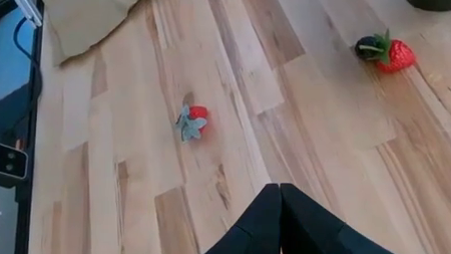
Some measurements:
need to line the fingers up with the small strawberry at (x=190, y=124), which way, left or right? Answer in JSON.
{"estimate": "left"}
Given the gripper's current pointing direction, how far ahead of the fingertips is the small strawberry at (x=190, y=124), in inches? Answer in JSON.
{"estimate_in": 9.6}
